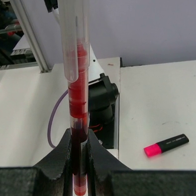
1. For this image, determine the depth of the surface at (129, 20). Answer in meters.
0.66
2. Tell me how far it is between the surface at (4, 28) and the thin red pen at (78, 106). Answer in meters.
1.47
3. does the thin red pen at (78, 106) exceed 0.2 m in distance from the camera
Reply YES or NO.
NO
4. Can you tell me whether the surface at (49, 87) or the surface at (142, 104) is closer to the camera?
surface at (142, 104)
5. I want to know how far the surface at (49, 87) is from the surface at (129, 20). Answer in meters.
0.36
